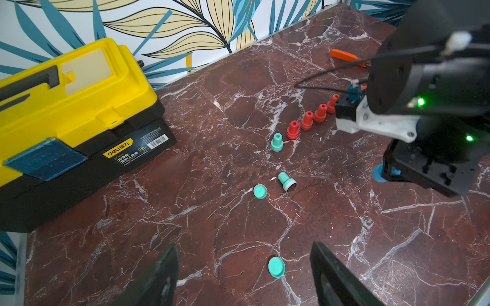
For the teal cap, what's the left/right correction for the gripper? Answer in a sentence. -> That's 2.0 in to the right.
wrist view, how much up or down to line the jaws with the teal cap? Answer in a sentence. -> Nudge it 7.7 in down.
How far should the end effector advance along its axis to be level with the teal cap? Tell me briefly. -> 4.2 in more.
